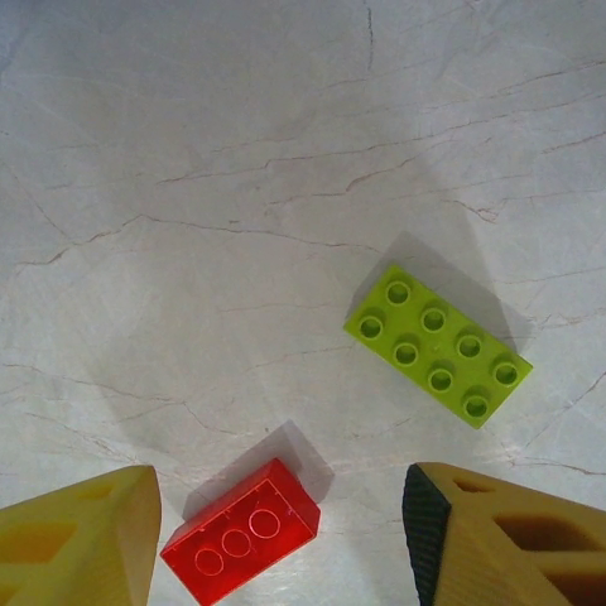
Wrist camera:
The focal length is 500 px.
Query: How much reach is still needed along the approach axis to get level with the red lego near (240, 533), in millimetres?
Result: I'd say 76mm.
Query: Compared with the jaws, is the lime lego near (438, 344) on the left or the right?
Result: Going by the photo, right.
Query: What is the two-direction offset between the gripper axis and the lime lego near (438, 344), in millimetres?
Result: It's 59mm right and 22mm down in the gripper's frame.
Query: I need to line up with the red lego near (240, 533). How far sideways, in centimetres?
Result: Something like 1.6cm left.
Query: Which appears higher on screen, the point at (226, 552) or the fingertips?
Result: In the frame, the fingertips appear higher than the point at (226, 552).
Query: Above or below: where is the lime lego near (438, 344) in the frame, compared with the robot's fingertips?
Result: In the frame, the lime lego near (438, 344) is above the robot's fingertips.
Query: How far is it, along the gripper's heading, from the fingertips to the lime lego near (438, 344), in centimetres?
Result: Close to 9.1cm.
